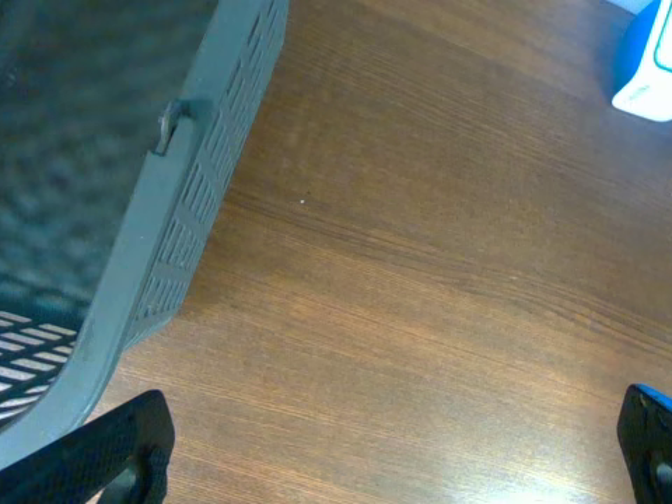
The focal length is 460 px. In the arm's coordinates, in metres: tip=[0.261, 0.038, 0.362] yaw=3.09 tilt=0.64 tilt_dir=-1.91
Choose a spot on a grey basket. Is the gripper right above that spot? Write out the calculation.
Grey basket: at (81, 224)
Spot straight below the gripper: (319, 340)
Offset right in the picture ≈ -0.226 m
Offset up in the picture ≈ 0.107 m
Picture right, in the arm's axes = (cos(yaw), sin(yaw)) = (cos(3.09), sin(3.09)) = (-0.999, 0.052)
Picture up, in the arm's axes = (-sin(yaw), cos(yaw)) = (-0.052, -0.999)
Move = offset right × picture right + offset up × picture up = -0.226 × (-0.999, 0.052) + 0.107 × (-0.052, -0.999) = (0.220, -0.119) m
New position = tip + move = (0.261, 0.038) + (0.220, -0.119) = (0.481, -0.081) m
Distance to move = √(0.220² + (-0.119)²) = 0.250 m
Lined up (within 0.02 m)? 0.250 ≥ 0.02, so no
